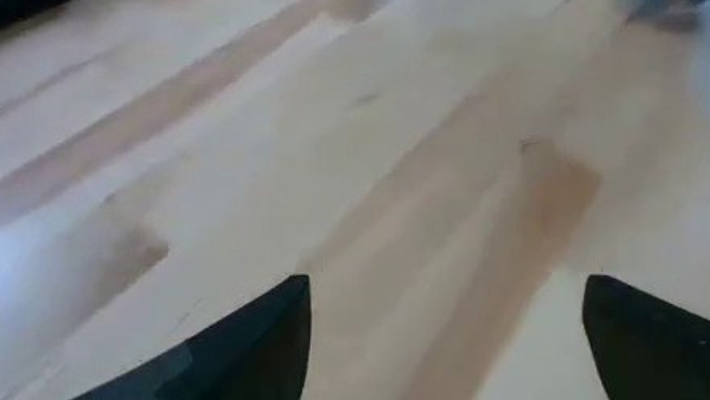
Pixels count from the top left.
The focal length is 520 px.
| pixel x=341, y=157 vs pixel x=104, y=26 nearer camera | pixel x=341, y=157 |
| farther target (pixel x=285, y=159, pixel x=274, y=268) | pixel x=285, y=159 |
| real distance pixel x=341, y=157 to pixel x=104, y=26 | 7 inches |
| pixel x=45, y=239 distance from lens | 9 inches |
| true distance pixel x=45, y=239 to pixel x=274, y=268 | 4 inches |
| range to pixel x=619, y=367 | 3 inches |
